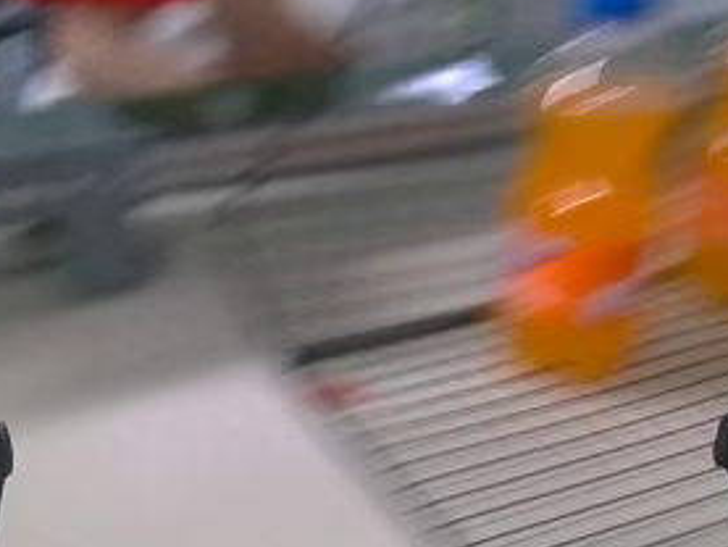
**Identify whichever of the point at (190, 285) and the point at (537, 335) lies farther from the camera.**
The point at (190, 285).

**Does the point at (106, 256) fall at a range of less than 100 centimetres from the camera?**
Yes.

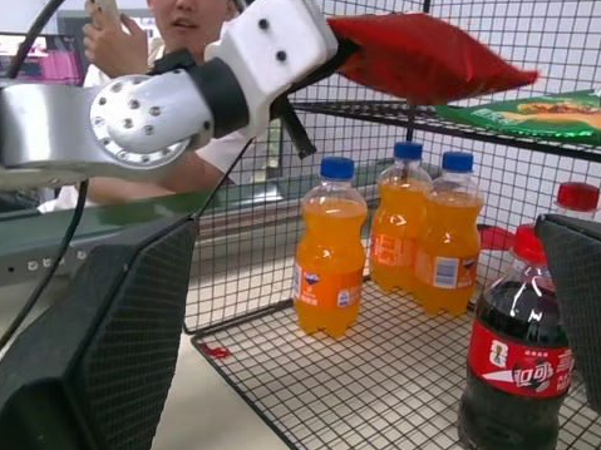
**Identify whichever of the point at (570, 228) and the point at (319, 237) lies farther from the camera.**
The point at (319, 237).

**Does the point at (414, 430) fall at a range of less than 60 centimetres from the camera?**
Yes.

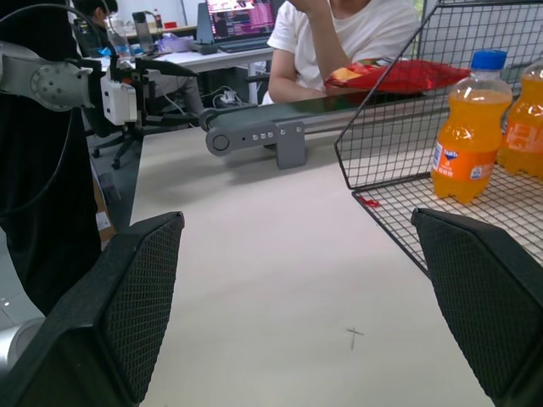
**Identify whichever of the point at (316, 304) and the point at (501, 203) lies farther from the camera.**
The point at (501, 203).

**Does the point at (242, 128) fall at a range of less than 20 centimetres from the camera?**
No.

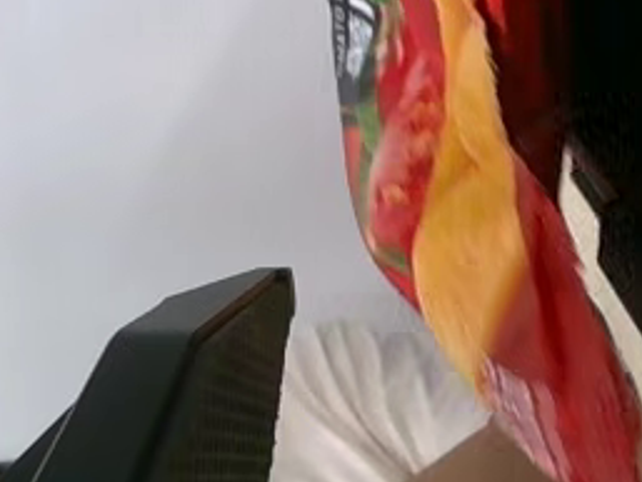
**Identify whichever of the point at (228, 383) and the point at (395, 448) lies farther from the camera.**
The point at (395, 448).

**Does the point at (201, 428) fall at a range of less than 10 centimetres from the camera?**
Yes.

